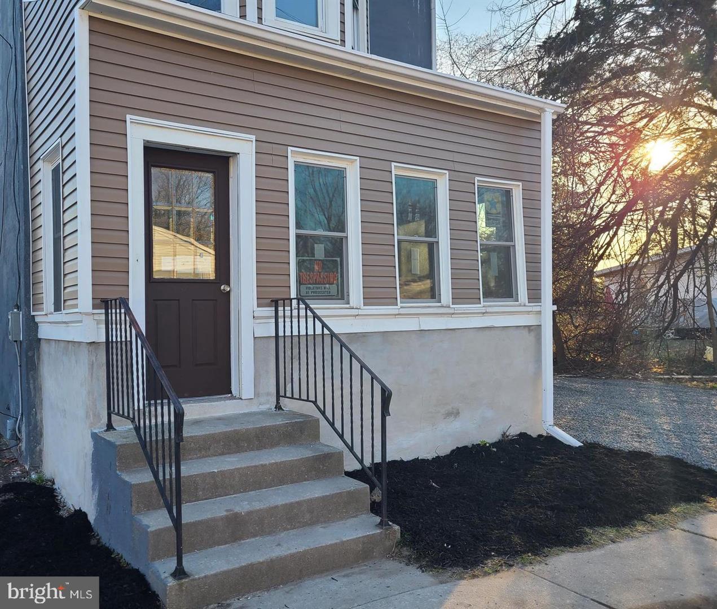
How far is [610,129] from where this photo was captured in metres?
10.7

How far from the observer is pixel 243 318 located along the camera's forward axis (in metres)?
5.23

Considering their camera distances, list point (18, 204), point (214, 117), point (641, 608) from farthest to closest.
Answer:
point (18, 204) → point (214, 117) → point (641, 608)

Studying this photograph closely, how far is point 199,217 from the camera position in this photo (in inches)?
208

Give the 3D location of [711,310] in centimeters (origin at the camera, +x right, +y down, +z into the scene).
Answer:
(677, 11, 1235)

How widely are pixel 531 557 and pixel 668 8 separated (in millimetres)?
8823

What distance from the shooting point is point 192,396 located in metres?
5.16

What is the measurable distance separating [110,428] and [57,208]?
217 cm

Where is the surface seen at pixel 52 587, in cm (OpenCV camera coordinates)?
(-169, 157, 357)

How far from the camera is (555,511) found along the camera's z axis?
4.81 m

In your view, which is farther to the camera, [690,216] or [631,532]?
[690,216]

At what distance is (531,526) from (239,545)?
6.72 feet

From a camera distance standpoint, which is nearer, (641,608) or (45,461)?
(641,608)

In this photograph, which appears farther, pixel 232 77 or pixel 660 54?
pixel 660 54

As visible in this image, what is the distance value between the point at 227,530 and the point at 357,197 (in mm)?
3253

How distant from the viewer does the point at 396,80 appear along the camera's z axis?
6.12m

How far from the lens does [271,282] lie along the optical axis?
5398mm

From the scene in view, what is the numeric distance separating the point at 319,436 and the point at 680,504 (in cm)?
292

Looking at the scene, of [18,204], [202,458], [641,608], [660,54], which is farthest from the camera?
[660,54]

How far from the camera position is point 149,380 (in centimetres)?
489

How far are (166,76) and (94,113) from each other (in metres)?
0.67

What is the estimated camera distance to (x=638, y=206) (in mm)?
10906

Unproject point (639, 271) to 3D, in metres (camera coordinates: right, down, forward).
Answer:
(4.96, -0.58, 11.38)
